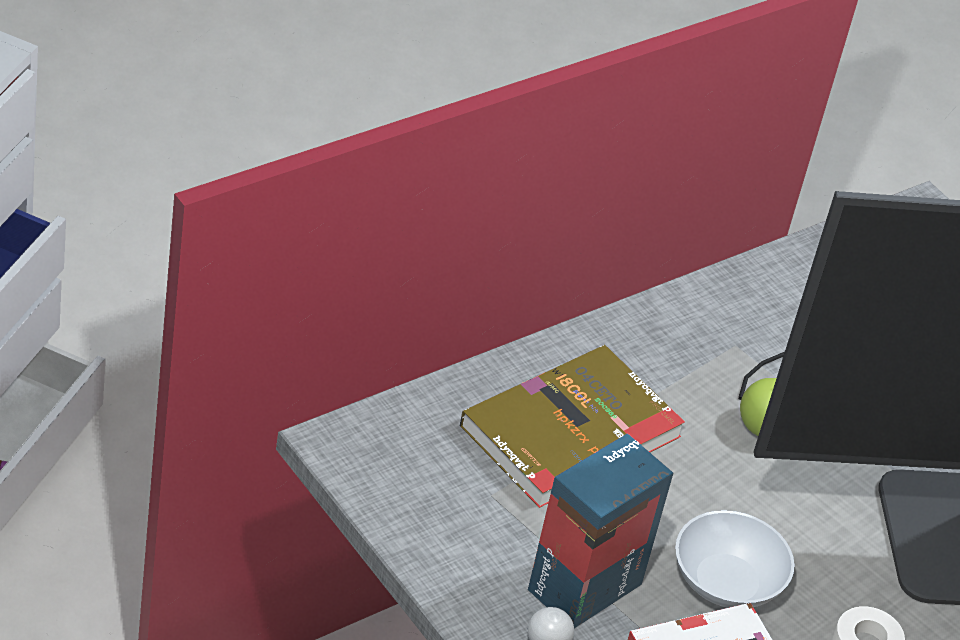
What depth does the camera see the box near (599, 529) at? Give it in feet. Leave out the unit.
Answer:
7.7
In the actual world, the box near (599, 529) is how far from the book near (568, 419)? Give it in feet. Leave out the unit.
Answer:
0.9
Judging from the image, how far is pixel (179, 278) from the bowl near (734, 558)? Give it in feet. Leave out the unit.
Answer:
2.0
